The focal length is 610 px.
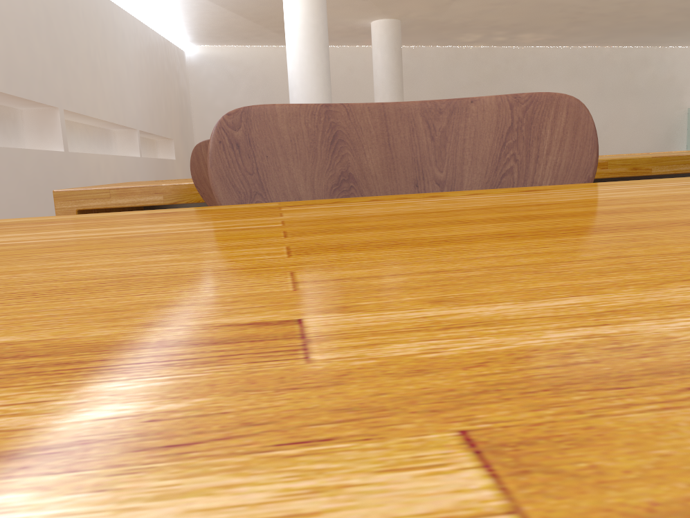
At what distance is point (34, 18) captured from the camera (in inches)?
134

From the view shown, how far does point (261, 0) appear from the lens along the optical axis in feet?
24.5

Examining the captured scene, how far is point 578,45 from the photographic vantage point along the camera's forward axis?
10623 mm

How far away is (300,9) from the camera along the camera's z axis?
5.89 metres

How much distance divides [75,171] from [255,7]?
4.66 metres

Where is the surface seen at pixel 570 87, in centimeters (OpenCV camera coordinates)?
(397, -302, 1081)

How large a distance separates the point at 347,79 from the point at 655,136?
225 inches

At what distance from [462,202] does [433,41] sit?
34.4 feet

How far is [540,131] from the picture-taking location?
0.62 meters

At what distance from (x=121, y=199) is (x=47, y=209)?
7.46 feet

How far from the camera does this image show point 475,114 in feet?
2.04

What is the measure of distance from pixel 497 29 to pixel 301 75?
187 inches

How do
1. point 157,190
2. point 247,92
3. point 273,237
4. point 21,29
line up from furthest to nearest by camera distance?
point 247,92, point 21,29, point 157,190, point 273,237

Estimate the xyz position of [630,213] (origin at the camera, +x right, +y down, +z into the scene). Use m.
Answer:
(0.11, -0.02, 0.24)

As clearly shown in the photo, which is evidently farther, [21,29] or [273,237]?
[21,29]

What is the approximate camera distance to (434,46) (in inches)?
411

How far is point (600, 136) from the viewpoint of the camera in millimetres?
11009

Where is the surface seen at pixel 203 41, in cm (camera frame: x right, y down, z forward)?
(-223, -343, 970)

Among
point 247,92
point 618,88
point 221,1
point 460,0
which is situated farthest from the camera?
point 618,88

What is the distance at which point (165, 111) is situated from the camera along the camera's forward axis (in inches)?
296

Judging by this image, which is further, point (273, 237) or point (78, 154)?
point (78, 154)

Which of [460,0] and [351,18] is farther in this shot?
[351,18]

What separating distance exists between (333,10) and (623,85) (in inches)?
230
